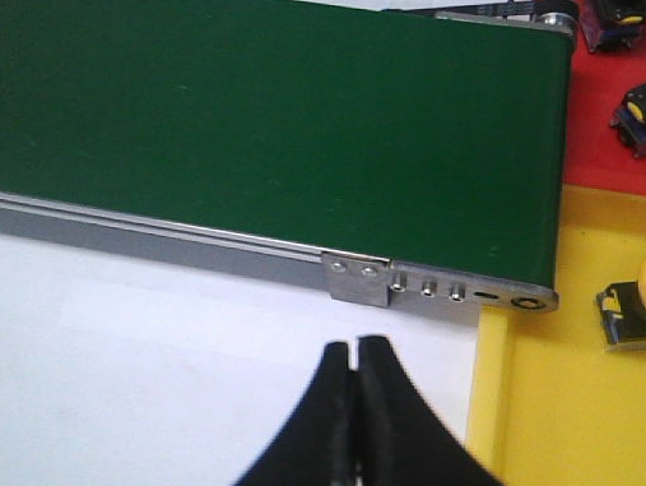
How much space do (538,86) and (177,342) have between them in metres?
0.24

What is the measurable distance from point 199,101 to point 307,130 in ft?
0.20

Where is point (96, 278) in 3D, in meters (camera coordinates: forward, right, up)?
(0.386, -0.136, -0.021)

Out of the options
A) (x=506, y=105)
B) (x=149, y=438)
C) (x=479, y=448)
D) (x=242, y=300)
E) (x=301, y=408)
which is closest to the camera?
(x=301, y=408)

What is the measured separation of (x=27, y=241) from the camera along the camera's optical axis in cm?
40.0

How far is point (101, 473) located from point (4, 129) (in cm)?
19.0

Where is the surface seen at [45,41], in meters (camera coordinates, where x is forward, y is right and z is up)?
(0.364, -0.158, 0.115)

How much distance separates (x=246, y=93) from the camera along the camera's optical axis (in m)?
0.34

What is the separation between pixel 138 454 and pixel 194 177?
0.495ft

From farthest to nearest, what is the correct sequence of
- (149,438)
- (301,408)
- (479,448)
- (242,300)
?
(242,300) → (149,438) → (479,448) → (301,408)

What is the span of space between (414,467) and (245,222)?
0.810 feet

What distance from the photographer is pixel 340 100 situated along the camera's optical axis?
335 millimetres

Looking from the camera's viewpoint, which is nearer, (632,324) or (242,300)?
(632,324)

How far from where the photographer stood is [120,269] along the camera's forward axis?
38.7cm

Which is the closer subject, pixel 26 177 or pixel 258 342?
pixel 26 177

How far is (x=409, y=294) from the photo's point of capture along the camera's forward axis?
1.203ft

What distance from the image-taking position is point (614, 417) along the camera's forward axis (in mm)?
329

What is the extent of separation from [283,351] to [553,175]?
175 millimetres

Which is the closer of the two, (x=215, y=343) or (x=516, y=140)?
(x=516, y=140)

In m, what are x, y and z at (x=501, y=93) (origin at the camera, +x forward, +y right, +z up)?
(0.328, 0.095, 0.079)

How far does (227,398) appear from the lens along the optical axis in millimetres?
353

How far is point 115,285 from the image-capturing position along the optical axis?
384mm

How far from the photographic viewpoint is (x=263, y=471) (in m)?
0.07
